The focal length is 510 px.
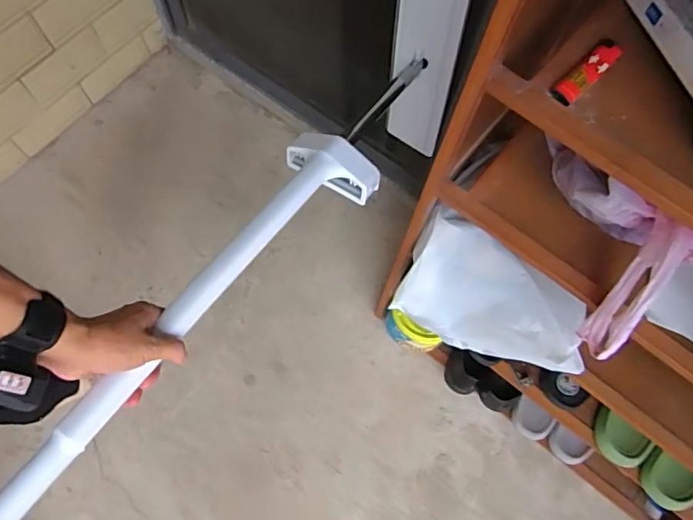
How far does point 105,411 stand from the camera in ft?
1.658

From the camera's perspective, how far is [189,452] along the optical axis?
1010 millimetres

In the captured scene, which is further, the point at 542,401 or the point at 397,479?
the point at 397,479

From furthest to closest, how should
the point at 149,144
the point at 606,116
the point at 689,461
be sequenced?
the point at 149,144, the point at 689,461, the point at 606,116

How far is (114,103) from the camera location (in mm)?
1310

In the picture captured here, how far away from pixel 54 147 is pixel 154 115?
9.79 inches

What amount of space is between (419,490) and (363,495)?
11.2cm

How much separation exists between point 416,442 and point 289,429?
0.262 m

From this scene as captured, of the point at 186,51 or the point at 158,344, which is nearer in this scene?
the point at 158,344

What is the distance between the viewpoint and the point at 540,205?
1.999 feet

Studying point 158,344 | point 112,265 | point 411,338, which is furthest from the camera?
point 112,265

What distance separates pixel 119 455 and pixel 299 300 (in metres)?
0.468

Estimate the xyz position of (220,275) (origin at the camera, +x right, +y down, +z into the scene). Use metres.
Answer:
(-0.146, 0.017, 0.593)

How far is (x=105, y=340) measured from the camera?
48.3 cm

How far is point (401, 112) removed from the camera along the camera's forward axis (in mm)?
1003

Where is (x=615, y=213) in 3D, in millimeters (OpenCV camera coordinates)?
(267, -46, 505)

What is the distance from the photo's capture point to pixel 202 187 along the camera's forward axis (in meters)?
1.238

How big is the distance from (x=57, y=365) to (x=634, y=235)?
61.4 centimetres

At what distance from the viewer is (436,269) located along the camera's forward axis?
0.710m

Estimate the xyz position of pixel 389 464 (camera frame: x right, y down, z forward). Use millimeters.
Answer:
(86, 413, 1030)

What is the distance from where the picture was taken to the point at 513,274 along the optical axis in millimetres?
685

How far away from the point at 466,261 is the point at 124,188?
900mm

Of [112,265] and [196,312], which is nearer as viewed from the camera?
[196,312]
